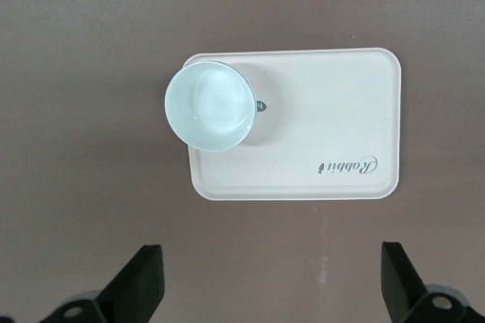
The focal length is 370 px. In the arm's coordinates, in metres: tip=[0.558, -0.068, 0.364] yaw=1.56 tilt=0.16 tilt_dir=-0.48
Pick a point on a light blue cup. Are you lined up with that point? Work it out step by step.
Light blue cup: pixel (211, 99)
Going straight down, the gripper lands at: (309, 93)
Offset right in the picture ≈ -0.137 m
Offset up in the picture ≈ -0.003 m
Picture right, in the arm's axes = (cos(yaw), sin(yaw)) = (cos(1.56), sin(1.56)) = (0.011, 1.000)
Picture up, in the arm's axes = (-sin(yaw), cos(yaw)) = (-1.000, 0.011)
Move = offset right * picture right + offset up * picture up = -0.137 * (0.011, 1.000) + (-0.003) * (-1.000, 0.011) = (0.001, -0.137) m
New position = tip + move = (0.558, -0.068) + (0.001, -0.137) = (0.559, -0.205) m
Length of the move = sqrt(0.001^2 + (-0.137)^2) = 0.137 m
Lined up (within 0.02 m)? 0.137 >= 0.02, so no
